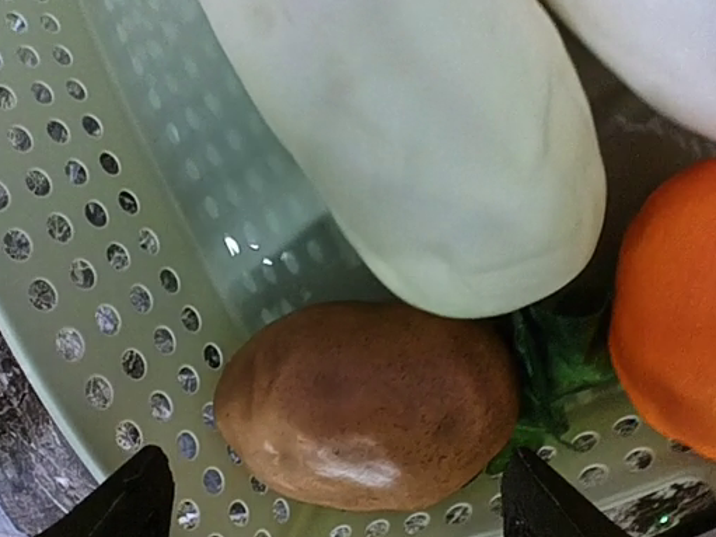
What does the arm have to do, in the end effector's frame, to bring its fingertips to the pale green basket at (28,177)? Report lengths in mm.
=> Move 91 millimetres left, 50 millimetres up and 53 millimetres forward.
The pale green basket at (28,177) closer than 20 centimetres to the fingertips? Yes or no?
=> yes
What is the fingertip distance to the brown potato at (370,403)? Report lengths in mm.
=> Distance is 22 millimetres.
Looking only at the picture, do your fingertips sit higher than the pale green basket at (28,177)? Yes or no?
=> No.
